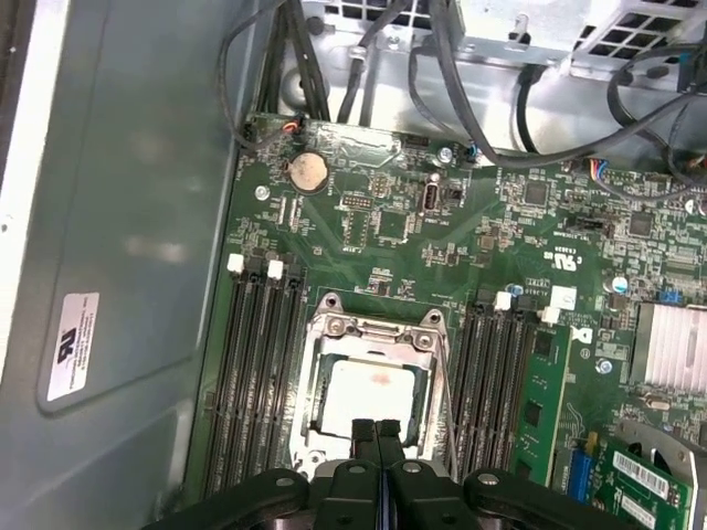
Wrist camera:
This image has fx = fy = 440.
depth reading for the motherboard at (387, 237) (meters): 0.24
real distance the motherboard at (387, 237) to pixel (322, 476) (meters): 0.14
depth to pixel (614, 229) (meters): 0.23
